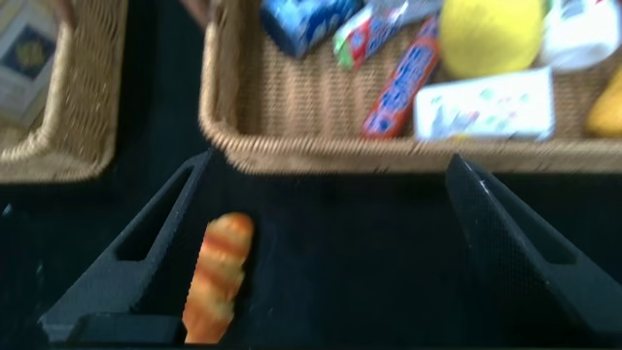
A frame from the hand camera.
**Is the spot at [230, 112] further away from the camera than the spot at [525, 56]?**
yes

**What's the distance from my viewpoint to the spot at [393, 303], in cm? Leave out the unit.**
24.4

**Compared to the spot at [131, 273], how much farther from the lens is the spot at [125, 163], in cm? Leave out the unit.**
18.6

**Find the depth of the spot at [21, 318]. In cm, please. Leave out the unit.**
23.4

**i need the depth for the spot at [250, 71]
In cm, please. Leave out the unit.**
27.3

